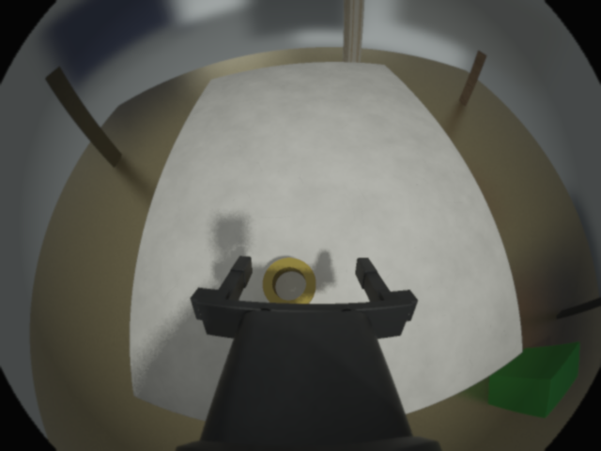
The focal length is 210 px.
<question>What's the range from the camera to pixel [220, 129]? Give it in centimeters.</question>
<answer>33.6</answer>
<question>how far is pixel [220, 129] from pixel [168, 336] in real life
Give it in centimeters.</question>
<answer>34.6</answer>
<question>Depth of pixel [168, 336] from the viewer? Give it in centimeters.</question>
<answer>18.1</answer>
<question>What margin of depth does pixel [272, 124] have over pixel [395, 248]? Give it in centimeters.</question>
<answer>11.2</answer>
